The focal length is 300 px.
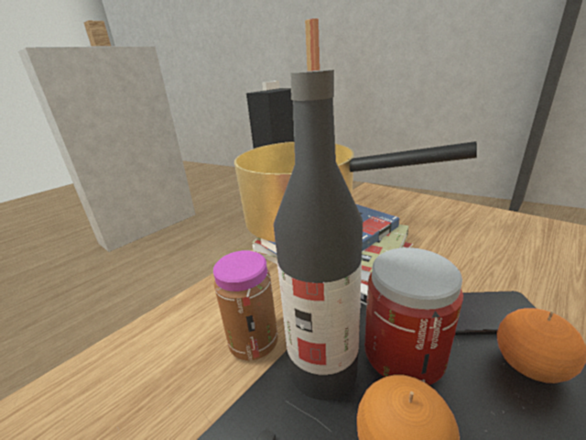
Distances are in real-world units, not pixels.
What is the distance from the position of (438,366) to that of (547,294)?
0.799 feet

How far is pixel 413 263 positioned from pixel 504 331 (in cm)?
12.3

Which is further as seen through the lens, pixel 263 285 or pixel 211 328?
pixel 211 328

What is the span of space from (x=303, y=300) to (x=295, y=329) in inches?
1.63

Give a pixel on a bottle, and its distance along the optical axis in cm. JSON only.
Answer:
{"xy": [319, 249], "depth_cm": 22.7}

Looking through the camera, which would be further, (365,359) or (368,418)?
(365,359)

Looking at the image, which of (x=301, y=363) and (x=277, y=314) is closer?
(x=301, y=363)

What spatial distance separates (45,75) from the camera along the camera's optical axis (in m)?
1.710

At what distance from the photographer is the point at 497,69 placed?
2.209 metres

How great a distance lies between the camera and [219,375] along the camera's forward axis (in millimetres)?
344

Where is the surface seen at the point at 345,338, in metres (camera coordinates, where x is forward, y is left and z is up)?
(0.277, -0.048, -0.108)

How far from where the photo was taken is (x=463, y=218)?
0.628 m

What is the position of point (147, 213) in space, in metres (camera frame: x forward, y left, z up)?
(2.354, 1.127, 0.053)

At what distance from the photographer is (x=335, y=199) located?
0.740 feet

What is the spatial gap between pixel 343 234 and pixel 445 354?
0.178 metres

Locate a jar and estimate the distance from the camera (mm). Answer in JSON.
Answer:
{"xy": [246, 304], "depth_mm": 314}

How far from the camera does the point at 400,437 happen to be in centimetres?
21.6

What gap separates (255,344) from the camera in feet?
1.119

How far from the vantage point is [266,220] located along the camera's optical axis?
472 mm
